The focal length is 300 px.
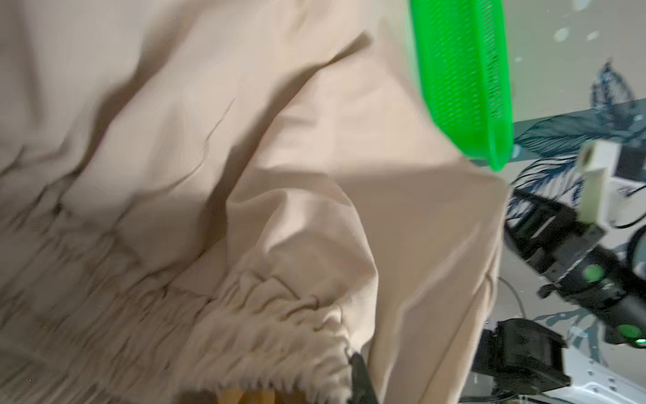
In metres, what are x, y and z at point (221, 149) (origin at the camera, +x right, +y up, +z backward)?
(-0.055, 0.027, -0.172)

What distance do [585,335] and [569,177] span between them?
30.1cm

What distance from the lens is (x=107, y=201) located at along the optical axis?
0.456ft

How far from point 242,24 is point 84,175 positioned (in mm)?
105

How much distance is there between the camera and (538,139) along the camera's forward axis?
0.64 metres

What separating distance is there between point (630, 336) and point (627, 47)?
0.54m

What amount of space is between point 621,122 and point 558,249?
1.584 feet

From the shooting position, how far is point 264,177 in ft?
0.58

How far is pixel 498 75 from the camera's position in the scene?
1.870 ft

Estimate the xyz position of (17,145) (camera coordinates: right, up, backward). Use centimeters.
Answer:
(-10.8, 1.9, -11.4)

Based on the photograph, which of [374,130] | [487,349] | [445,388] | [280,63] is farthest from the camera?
[487,349]

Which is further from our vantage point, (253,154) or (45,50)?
(253,154)

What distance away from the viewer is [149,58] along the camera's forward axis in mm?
137

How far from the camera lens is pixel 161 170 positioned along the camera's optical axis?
147mm

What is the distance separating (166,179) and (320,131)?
0.11m

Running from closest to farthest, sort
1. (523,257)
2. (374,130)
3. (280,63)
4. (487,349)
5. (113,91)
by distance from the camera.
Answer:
(113,91), (280,63), (374,130), (523,257), (487,349)

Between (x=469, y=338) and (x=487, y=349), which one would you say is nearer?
(x=469, y=338)

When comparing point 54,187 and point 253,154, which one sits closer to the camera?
point 54,187

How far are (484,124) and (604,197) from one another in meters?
0.17

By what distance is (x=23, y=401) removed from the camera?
12.7 centimetres

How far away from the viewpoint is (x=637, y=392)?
393 mm

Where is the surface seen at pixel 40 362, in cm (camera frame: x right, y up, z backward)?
(-11.2, -6.0, -13.1)

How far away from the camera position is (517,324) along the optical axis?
0.42 metres
